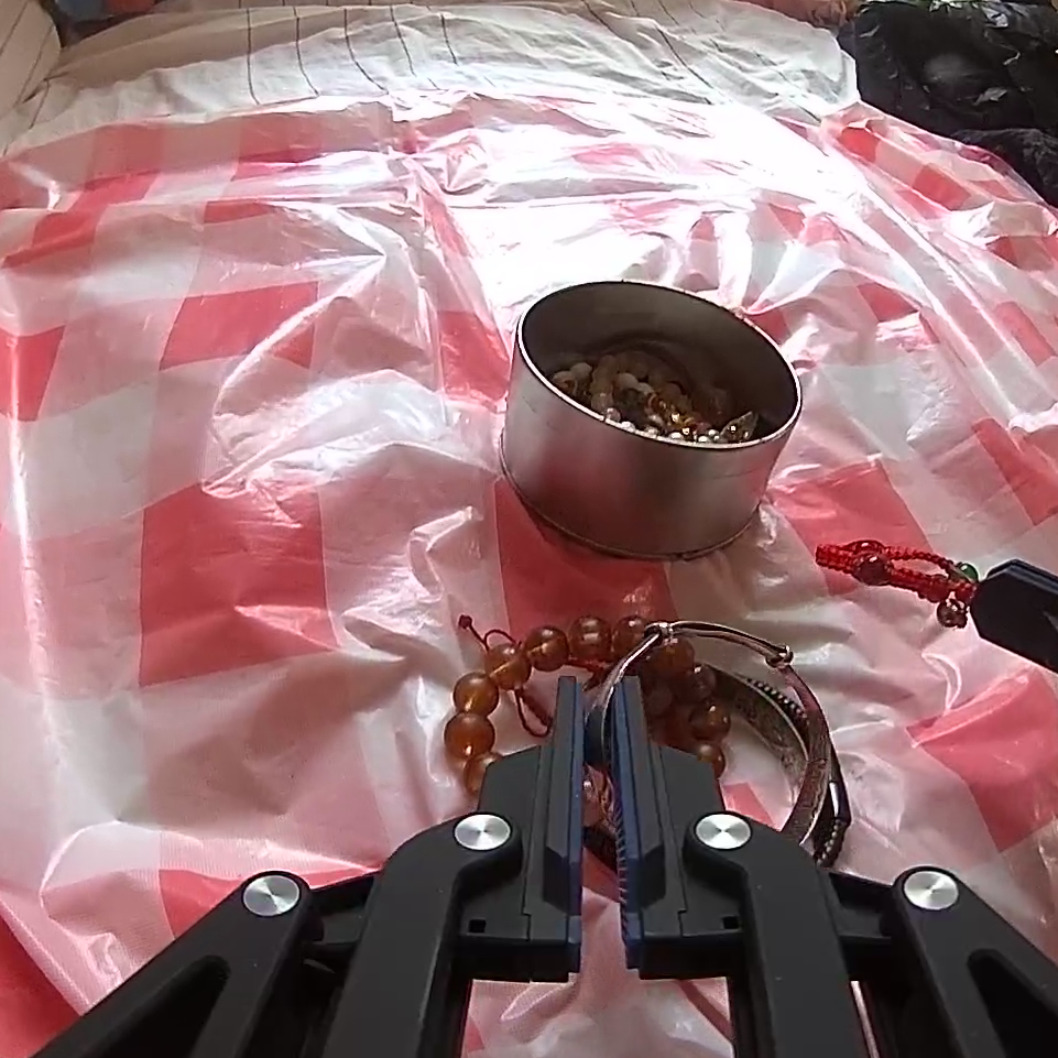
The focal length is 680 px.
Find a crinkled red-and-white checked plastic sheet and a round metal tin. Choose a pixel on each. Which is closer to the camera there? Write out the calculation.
Crinkled red-and-white checked plastic sheet: at (150, 470), depth ≈ 17.6 cm
Round metal tin: at (647, 470), depth ≈ 19.8 cm
Compare the depths: 17.6 < 19.8
Closer: crinkled red-and-white checked plastic sheet
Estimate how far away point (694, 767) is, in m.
0.10
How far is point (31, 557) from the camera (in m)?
0.15
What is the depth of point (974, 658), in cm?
20.8
